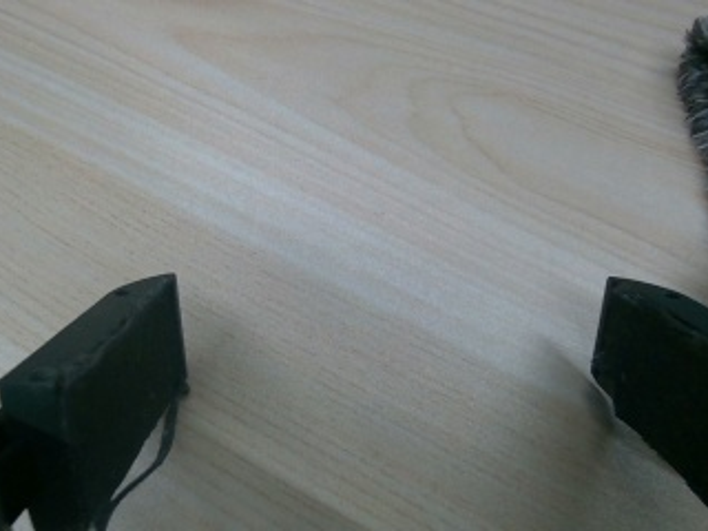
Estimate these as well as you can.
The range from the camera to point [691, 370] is 2.6in.
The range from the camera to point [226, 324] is 4.1in.
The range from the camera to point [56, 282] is 4.3in.
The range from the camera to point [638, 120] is 5.4in.
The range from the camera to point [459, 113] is 5.4in.
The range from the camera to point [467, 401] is 3.9in.
